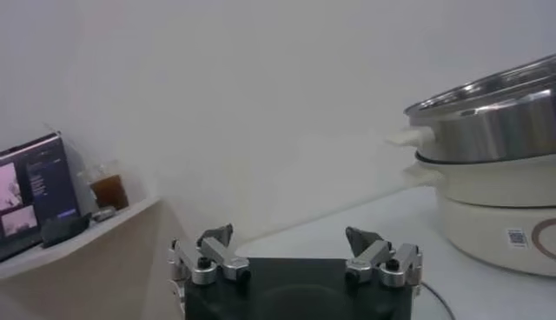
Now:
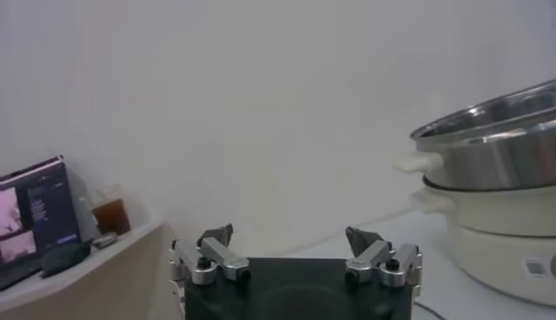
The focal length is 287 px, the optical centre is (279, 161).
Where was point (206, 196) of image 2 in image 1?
[203, 173]
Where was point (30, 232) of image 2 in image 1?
[30, 207]
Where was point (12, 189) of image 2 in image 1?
[11, 164]
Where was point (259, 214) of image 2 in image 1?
[255, 191]
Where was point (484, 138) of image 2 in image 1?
[475, 110]
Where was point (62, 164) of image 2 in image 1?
[59, 140]
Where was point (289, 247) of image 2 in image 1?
[285, 224]
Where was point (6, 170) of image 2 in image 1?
[4, 145]
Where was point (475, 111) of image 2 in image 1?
[471, 88]
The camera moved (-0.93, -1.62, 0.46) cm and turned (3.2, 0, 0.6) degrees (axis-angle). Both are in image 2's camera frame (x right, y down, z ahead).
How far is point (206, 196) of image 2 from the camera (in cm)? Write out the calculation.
Same point in image 1: (203, 173)
Lens distortion: small
Without the rotation = (203, 173) rotated by (-3.2, 0, -0.6) degrees = (203, 190)
Shift in y = 190 − 196 = -6 px, too small to triangulate
Depth ≈ 76.3 cm
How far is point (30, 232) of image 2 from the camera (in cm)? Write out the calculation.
Same point in image 1: (30, 207)
Lens distortion: small
Without the rotation = (30, 207) rotated by (-3.2, 0, -0.6) degrees = (28, 226)
Shift in y = 226 − 232 = -6 px, too small to triangulate
Depth ≈ 75.7 cm
